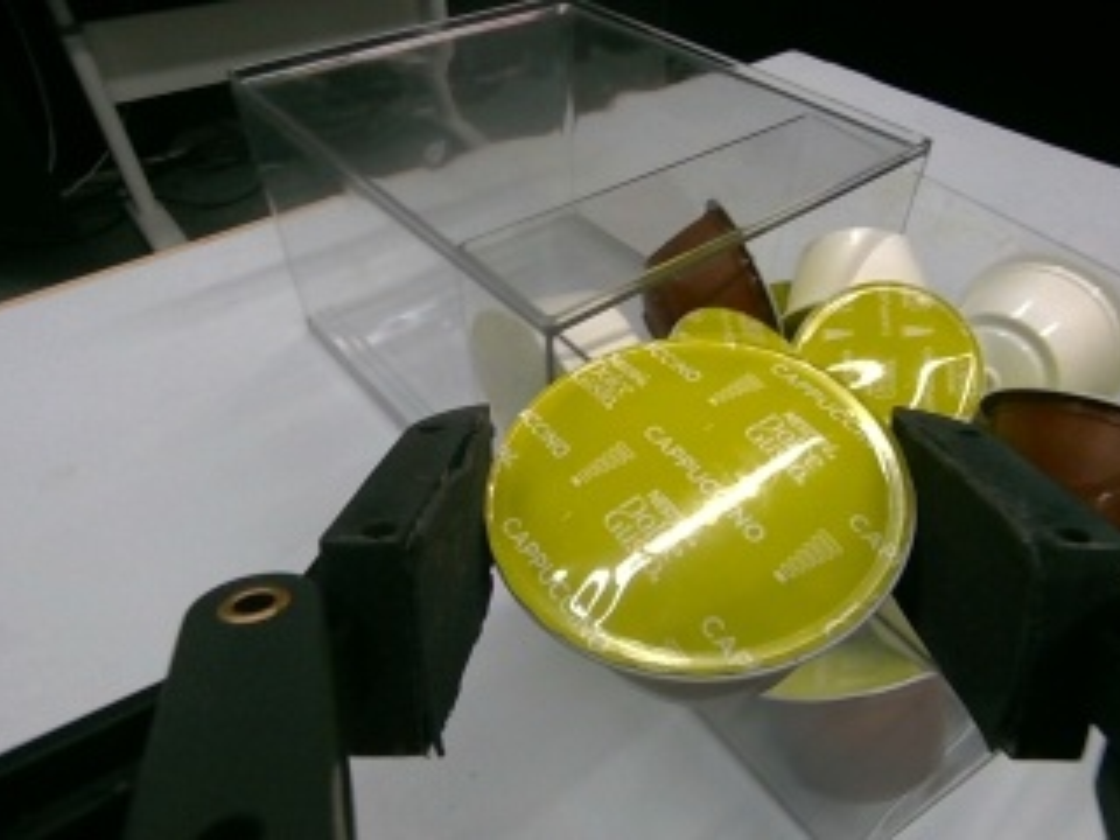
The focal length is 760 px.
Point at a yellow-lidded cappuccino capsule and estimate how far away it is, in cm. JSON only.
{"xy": [701, 509], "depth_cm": 8.9}
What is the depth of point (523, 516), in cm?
9.0
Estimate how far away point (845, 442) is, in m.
0.094
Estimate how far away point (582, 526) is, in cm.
8.8
